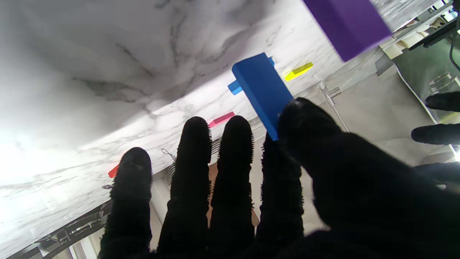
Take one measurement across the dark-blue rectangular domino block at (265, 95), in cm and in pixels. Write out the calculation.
Actual span ≈ 1.9 cm
Opposite edges: (251, 104), (284, 84)
Span in the image = √((284 − 251)² + (104 − 84)²) = 39 px
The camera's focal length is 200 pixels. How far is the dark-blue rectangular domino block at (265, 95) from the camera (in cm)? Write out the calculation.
Distance = focal length × actual span / span in the image = 200 × 1.9 / 39 = 9.7 cm
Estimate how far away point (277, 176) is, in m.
0.10
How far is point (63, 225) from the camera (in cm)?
47.7
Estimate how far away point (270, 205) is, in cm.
10.2
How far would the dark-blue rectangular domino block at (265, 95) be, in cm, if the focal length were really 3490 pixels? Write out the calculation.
Distance = focal length × actual span / span in the image = 3490 × 1.9 / 39 = 170.0 cm
